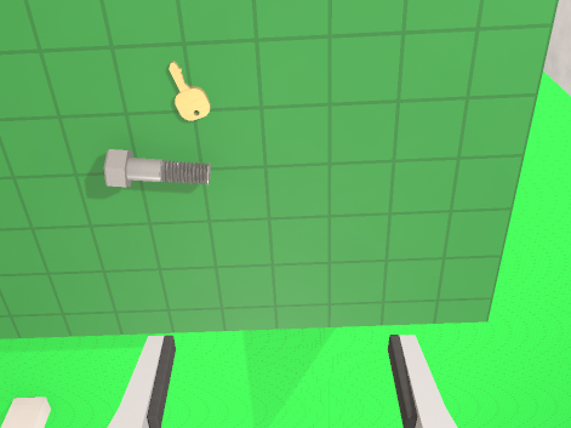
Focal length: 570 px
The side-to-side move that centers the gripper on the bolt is 9cm to the left.
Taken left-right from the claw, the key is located 6cm to the left.
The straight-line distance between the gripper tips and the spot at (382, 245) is 31cm.
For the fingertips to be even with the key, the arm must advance 25cm.
